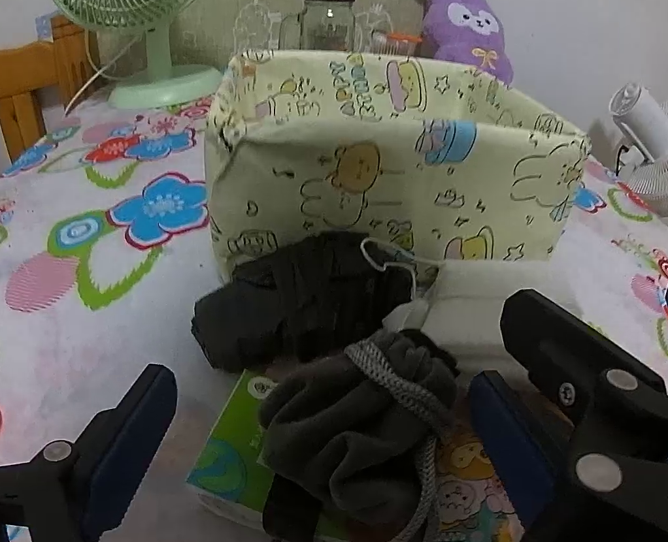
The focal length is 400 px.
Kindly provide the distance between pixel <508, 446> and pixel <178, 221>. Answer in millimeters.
~242 mm
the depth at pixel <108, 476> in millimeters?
~67 mm
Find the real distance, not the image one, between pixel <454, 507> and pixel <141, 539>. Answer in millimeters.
~112 mm
